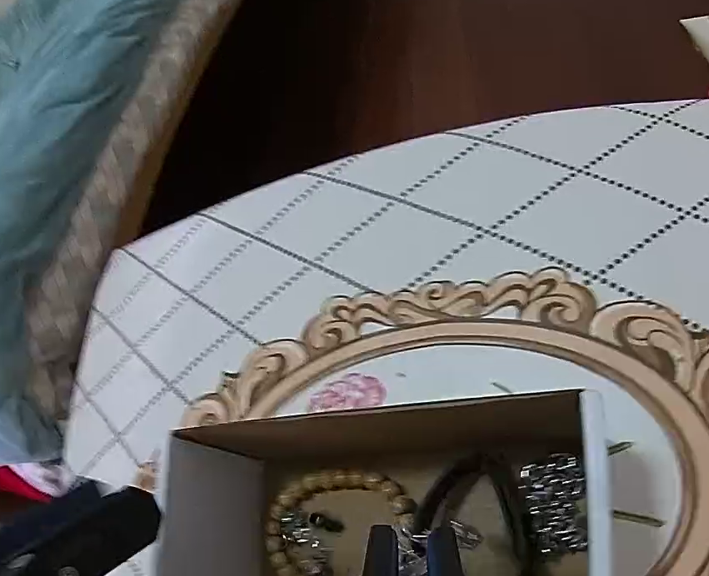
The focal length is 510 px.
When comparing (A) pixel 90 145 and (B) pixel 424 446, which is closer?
(B) pixel 424 446

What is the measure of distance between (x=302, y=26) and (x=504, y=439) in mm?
1574

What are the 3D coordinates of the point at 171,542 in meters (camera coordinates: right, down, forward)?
(-0.083, 0.105, 0.194)

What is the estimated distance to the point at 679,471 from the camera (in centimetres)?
17.0

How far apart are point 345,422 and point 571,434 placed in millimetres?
87

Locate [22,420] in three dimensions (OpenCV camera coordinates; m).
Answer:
(-0.325, 0.105, 0.411)

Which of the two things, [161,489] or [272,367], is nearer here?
[161,489]

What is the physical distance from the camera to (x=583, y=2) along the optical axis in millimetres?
993

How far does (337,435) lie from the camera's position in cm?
20.6

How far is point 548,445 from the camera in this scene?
190 mm

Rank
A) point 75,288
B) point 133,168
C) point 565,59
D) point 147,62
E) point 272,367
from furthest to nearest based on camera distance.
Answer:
point 565,59 > point 147,62 > point 133,168 > point 75,288 > point 272,367

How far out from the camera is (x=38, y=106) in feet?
1.76

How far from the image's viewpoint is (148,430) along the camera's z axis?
32.5 cm

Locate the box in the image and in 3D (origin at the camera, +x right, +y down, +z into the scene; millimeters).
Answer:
(211, 513), at (-70, 102, 219)

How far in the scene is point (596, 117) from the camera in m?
0.27

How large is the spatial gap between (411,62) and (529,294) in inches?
40.74

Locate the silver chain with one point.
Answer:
(412,552)

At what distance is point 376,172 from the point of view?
326mm

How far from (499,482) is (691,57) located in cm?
102.6
